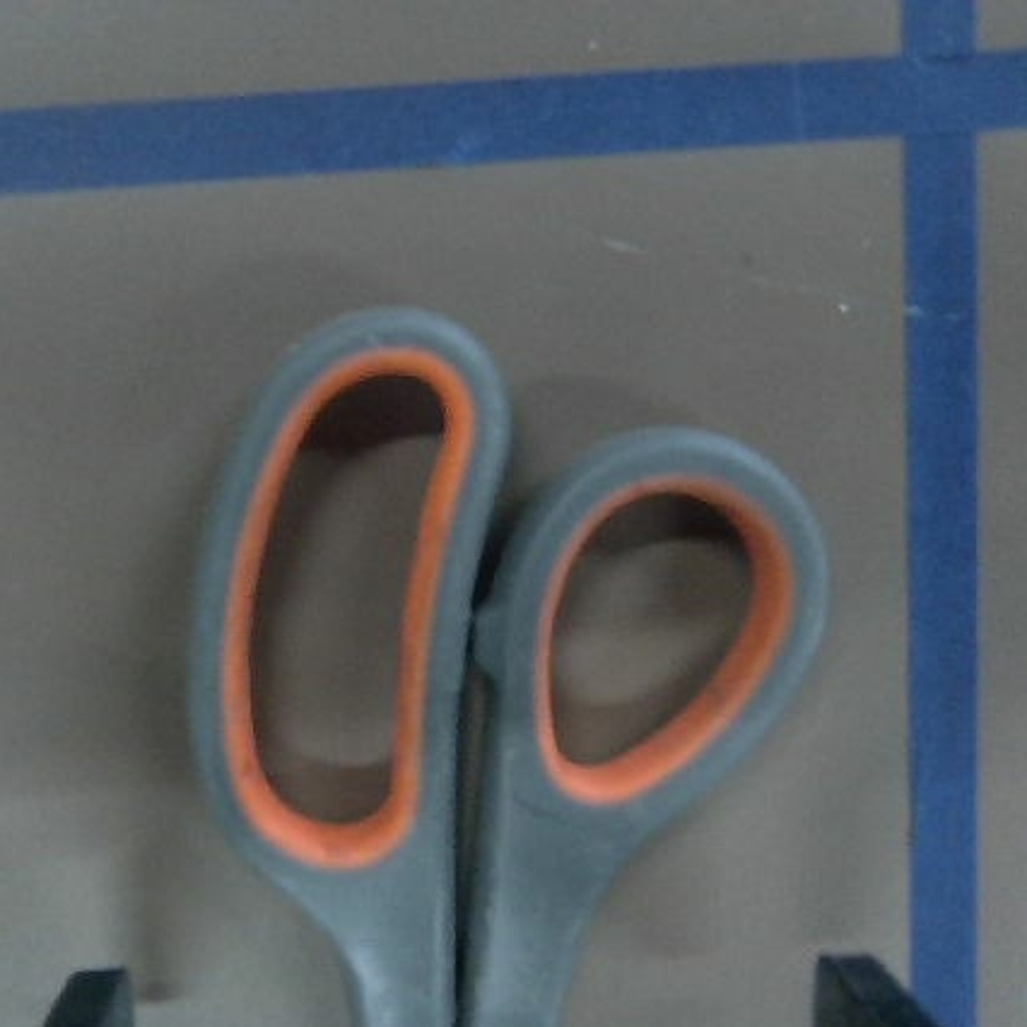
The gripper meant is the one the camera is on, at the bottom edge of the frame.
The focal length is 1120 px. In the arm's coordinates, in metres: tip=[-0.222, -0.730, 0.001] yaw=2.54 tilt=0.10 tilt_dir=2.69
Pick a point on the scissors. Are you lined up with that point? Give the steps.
Scissors: at (456, 1018)
Going straight down, the gripper lands at: (466, 985)
Offset right in the picture: about -0.003 m
Offset up in the picture: about 0.001 m
Picture right, in the arm's axes = (cos(yaw), sin(yaw)) = (cos(2.54), sin(2.54)) = (-0.824, 0.566)
Picture up, in the arm's axes = (-sin(yaw), cos(yaw)) = (-0.566, -0.824)
Move = offset right * picture right + offset up * picture up = -0.003 * (-0.824, 0.566) + 0.001 * (-0.566, -0.824) = (0.002, -0.003) m
New position = tip + move = (-0.222, -0.730) + (0.002, -0.003) = (-0.220, -0.733) m
Distance to move = sqrt(0.002^2 + (-0.003)^2) = 0.004 m
Lined up (within 0.02 m)? 0.004 < 0.02, so yes
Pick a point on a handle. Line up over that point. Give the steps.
Handle: at (370, 878)
Going straight down, the gripper lands at: (466, 985)
Offset right in the picture: about -0.015 m
Offset up in the picture: about 0.021 m
Picture right, in the arm's axes = (cos(yaw), sin(yaw)) = (cos(2.54), sin(2.54)) = (-0.824, 0.566)
Picture up, in the arm's axes = (-sin(yaw), cos(yaw)) = (-0.566, -0.824)
Move = offset right * picture right + offset up * picture up = -0.015 * (-0.824, 0.566) + 0.021 * (-0.566, -0.824) = (0.000, -0.026) m
New position = tip + move = (-0.222, -0.730) + (0.000, -0.026) = (-0.222, -0.756) m
Distance to move = sqrt(0.000^2 + (-0.026)^2) = 0.026 m
Already lined up (within 0.02 m)? 0.026 >= 0.02, so no
